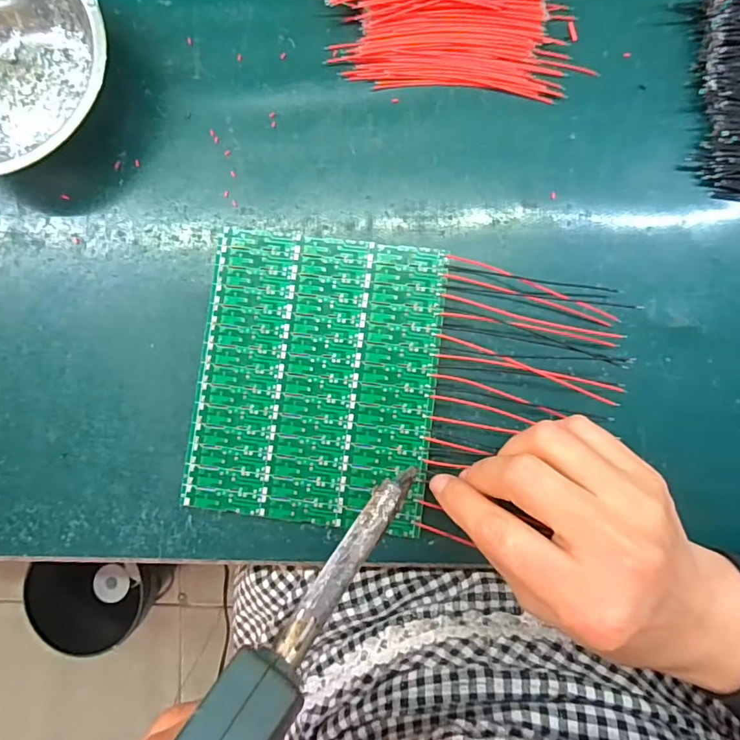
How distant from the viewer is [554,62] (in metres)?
0.269

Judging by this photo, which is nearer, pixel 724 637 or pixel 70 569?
pixel 724 637

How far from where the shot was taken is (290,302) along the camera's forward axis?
0.266 metres

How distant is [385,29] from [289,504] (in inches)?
10.55

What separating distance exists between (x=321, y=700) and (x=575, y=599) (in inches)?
8.44

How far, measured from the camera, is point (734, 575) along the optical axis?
0.781ft

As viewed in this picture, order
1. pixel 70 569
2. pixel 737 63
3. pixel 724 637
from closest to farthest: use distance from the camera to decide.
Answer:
pixel 724 637 < pixel 737 63 < pixel 70 569

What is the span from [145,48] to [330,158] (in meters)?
0.133

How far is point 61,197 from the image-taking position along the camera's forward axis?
27.9 cm

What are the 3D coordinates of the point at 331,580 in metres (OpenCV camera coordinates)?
(-0.016, 0.083, 0.210)

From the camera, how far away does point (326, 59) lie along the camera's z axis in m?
0.273

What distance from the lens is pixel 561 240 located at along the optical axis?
0.273 m

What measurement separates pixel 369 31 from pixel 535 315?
7.39 inches

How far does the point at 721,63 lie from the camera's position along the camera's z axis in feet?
0.839

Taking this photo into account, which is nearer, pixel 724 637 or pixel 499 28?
pixel 724 637

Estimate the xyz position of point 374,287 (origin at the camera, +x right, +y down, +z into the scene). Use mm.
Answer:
(2, -46, 265)

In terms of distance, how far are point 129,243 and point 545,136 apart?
0.247 m

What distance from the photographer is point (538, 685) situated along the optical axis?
0.297m

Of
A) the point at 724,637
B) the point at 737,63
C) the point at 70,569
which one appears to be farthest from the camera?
the point at 70,569

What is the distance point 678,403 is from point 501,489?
12.8cm

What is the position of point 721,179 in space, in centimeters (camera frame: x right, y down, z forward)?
(18.8, -10.4, 26.3)

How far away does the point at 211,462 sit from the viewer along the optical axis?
26.7 cm
